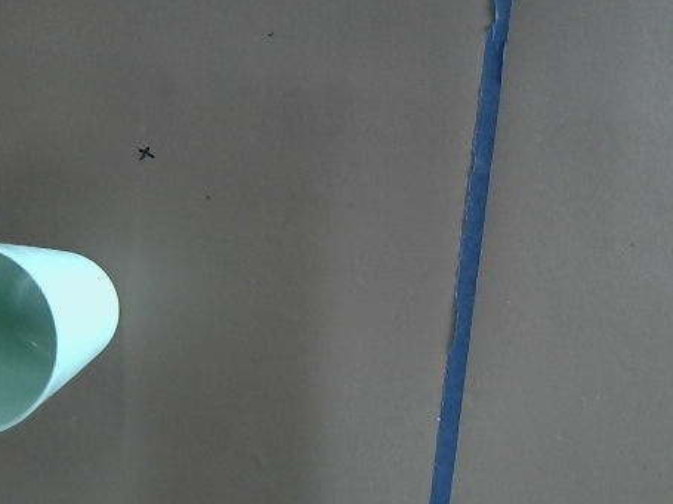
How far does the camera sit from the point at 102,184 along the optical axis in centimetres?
34.7

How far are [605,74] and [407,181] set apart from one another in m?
0.108

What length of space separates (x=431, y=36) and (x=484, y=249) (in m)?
0.107

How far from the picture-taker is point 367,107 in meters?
0.334

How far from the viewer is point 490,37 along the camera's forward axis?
327 millimetres

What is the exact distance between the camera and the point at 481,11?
0.326m

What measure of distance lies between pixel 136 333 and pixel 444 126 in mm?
185

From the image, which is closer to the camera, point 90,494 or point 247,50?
point 247,50

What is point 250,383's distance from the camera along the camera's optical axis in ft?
1.141

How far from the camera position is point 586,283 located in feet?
1.084

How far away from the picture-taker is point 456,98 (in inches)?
12.98

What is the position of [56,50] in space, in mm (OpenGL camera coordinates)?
(-136, 98, -344)

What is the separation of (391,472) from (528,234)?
138 mm

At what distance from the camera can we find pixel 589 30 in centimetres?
32.3

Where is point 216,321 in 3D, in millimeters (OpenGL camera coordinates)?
(-60, -35, -347)

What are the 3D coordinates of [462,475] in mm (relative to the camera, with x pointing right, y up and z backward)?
(64, -113, -342)

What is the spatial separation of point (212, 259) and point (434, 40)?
0.501ft

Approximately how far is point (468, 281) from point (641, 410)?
4.26 inches

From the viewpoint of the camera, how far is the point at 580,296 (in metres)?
0.331

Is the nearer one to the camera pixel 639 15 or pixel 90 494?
pixel 639 15
